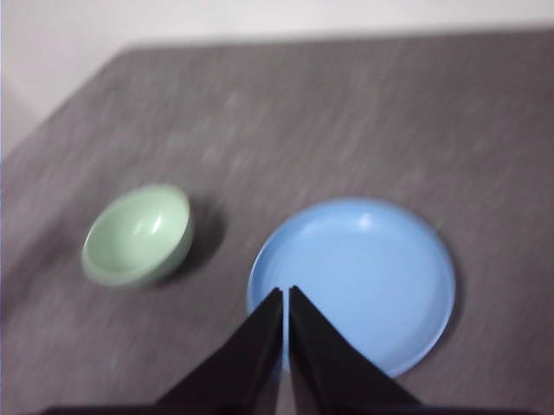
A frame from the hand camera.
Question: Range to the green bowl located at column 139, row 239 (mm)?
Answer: 519 mm

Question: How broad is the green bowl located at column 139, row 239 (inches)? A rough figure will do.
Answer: 5 in

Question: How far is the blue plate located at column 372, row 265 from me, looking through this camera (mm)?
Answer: 416 mm

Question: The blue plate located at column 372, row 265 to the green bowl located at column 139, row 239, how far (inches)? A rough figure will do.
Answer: 12 in

